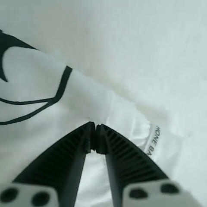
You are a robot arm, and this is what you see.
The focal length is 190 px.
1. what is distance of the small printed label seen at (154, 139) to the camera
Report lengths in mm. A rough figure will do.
146 mm
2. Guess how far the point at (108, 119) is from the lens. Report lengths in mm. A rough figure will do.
142 mm
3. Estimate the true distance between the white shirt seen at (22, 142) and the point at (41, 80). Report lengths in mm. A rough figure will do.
49 mm
